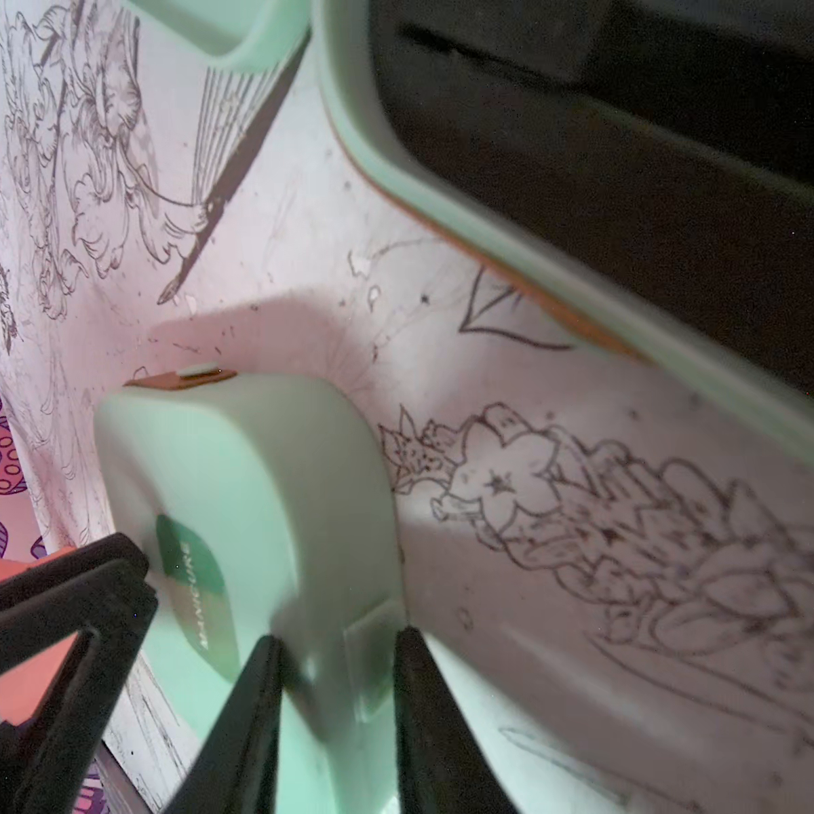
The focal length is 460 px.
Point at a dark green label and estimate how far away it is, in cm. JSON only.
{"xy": [197, 589], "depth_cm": 12.0}
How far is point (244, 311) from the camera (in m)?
0.12
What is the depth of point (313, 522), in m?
0.08
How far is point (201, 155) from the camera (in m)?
0.12
